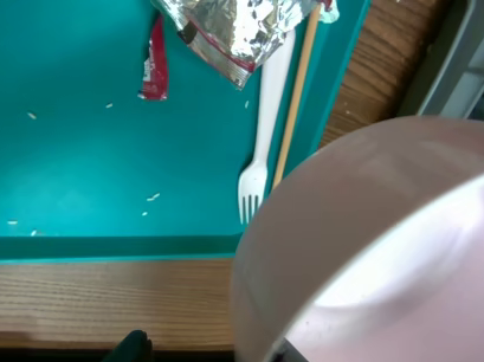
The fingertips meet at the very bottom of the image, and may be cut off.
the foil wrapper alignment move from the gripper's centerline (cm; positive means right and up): (1.5, 7.0)
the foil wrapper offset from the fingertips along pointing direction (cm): 18.5
